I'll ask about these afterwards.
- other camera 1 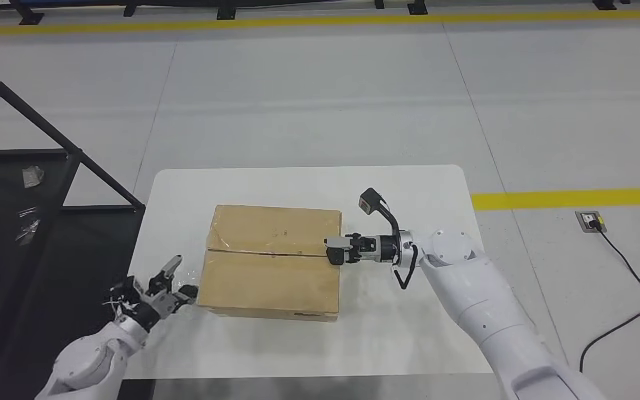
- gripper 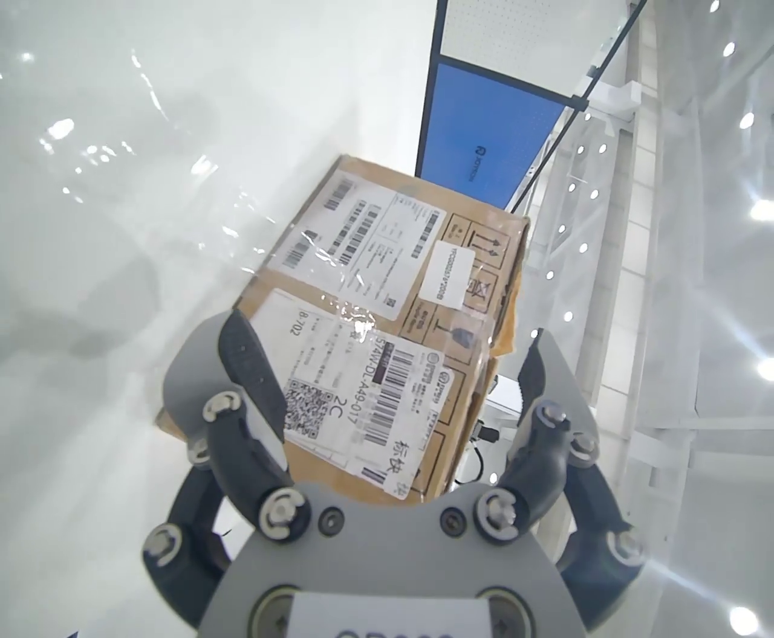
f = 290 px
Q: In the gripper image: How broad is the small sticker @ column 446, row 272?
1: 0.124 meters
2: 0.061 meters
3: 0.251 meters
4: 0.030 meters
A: 4
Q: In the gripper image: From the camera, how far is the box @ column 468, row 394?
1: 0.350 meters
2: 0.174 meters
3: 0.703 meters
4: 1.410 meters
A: 2
